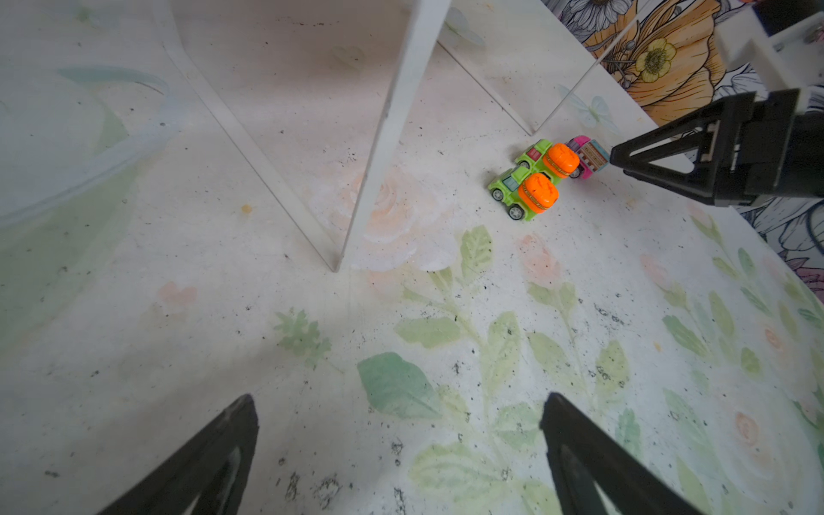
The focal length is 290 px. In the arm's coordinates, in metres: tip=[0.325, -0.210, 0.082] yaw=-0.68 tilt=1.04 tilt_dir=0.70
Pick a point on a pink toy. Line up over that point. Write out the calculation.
Pink toy: at (593, 156)
Spot straight below the gripper: (357, 423)
Offset right in the image ≈ 0.232 m
Offset up in the image ≈ 0.233 m
Image right, in the arm's axes = (cos(yaw), sin(yaw)) = (cos(-0.68), sin(-0.68)) = (0.778, -0.629)
Image up, in the arm's axes = (-sin(yaw), cos(yaw)) = (0.629, 0.778)
Move = offset right * image right + offset up * image up = 0.232 * (0.778, -0.629) + 0.233 * (0.629, 0.778) = (0.327, 0.035) m
Target = tip + move = (0.325, -0.210) + (0.327, 0.035) = (0.652, -0.175) m
Distance to move = sqrt(0.327^2 + 0.035^2) = 0.329 m
Already lined up (within 0.02 m)? 0.329 >= 0.02, so no
